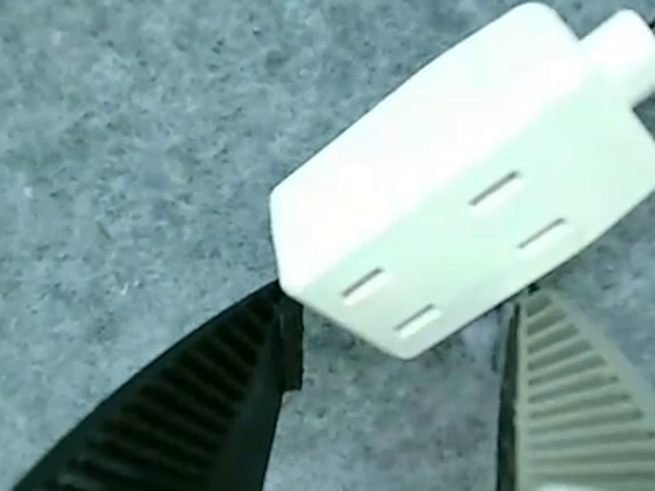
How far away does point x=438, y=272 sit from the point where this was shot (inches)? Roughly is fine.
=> 4 inches
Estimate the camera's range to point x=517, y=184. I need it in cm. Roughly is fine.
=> 9 centimetres
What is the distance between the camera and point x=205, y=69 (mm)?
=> 107 millimetres
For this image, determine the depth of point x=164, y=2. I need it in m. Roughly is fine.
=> 0.10 metres
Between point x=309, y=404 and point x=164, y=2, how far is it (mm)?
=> 77 millimetres
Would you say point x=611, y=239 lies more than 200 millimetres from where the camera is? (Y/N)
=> N
